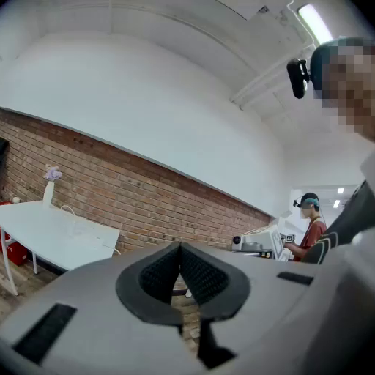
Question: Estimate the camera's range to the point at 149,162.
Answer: about 1000 mm

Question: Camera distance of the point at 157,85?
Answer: about 894 mm

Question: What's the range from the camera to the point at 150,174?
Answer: about 1002 mm

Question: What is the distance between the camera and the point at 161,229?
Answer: about 1034 mm

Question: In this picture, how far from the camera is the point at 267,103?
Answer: about 1437 mm

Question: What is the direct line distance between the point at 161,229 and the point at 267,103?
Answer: about 2548 mm

